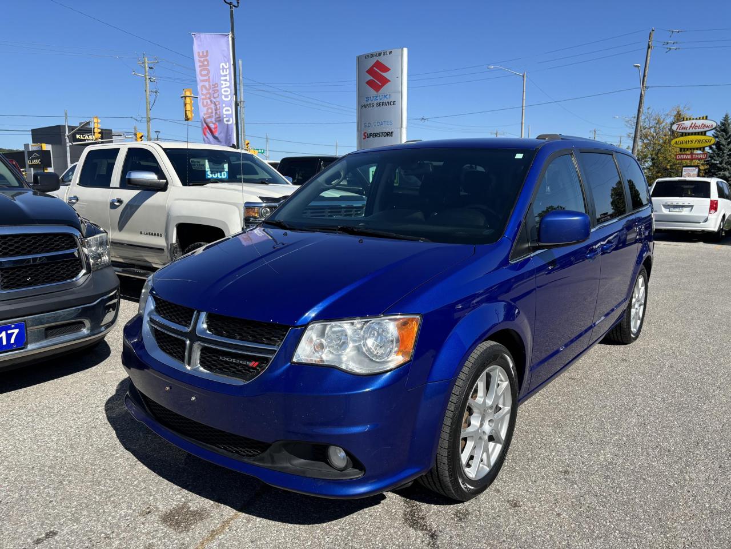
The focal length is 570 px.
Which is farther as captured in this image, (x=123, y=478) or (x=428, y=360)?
(x=123, y=478)

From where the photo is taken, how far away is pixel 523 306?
9.45ft

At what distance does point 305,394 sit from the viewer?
2.17 metres

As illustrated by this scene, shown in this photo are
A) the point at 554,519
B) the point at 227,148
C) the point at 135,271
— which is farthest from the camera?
the point at 227,148

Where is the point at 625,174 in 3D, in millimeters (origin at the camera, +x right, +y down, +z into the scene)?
(2208, -848, 4844)

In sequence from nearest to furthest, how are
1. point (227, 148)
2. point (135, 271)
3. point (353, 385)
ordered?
point (353, 385)
point (135, 271)
point (227, 148)

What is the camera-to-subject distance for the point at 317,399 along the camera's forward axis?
7.08 ft

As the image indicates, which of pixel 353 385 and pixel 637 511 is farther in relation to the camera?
pixel 637 511

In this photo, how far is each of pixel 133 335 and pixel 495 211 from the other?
78.5 inches

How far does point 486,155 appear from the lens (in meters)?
3.51

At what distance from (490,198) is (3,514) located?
2.84 m

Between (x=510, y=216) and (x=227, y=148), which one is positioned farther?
(x=227, y=148)

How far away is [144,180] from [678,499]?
5527 millimetres

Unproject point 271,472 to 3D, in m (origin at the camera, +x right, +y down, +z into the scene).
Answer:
(-0.38, 0.79, 2.28)

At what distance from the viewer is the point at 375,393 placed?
7.07 ft

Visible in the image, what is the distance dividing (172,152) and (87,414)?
4155 mm

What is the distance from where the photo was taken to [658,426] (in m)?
3.57

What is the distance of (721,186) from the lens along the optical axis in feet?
51.7

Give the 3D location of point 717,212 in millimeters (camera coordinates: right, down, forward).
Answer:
(9196, -1621, 14898)

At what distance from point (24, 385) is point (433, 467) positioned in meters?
3.16

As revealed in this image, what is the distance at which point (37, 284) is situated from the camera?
3.76m

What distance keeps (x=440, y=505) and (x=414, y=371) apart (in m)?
0.85

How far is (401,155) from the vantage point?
12.7ft
